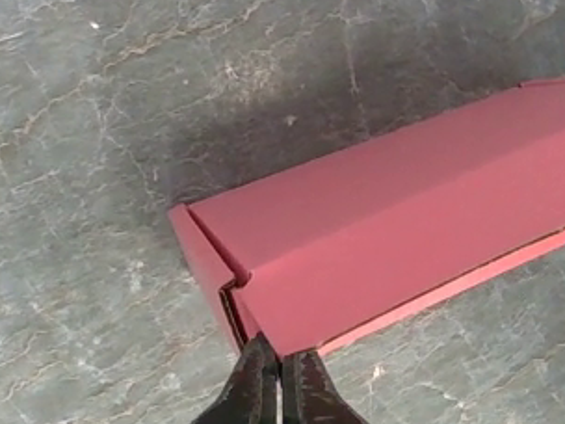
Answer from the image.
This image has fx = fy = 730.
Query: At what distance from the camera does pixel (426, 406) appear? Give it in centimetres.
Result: It's about 26.9 cm away.
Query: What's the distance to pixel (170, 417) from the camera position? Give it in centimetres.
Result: 24.0 cm, roughly.
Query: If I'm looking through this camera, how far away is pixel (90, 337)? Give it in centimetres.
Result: Somewhere near 22.6 cm.
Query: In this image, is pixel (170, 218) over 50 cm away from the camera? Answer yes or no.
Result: no
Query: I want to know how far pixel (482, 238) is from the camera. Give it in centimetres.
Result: 14.8 cm.
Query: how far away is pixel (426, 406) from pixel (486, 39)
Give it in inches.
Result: My estimate is 5.2 in.
